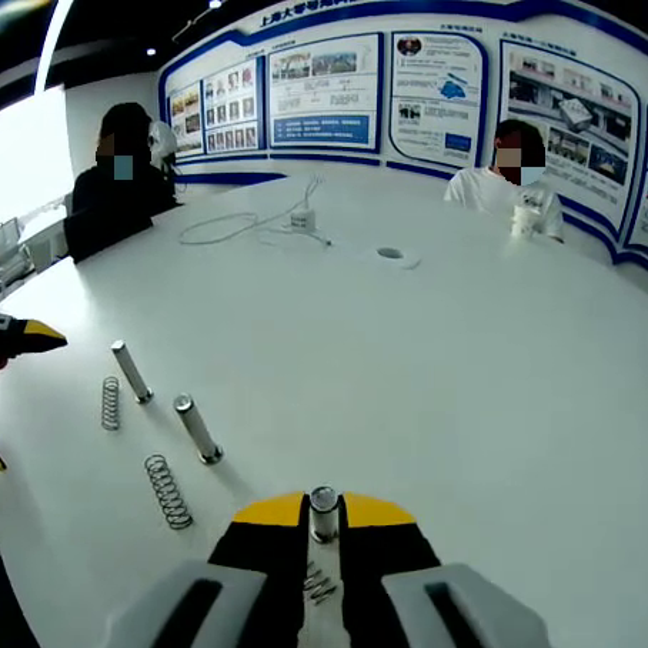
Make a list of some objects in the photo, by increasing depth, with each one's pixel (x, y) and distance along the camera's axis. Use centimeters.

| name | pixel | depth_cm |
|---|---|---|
| metal spring | [317, 585] | 12.4 |
| metal spring | [164, 486] | 16.3 |
| metal spring | [110, 414] | 19.9 |
| white tape roll | [396, 257] | 43.0 |
| white power adapter | [303, 220] | 47.7 |

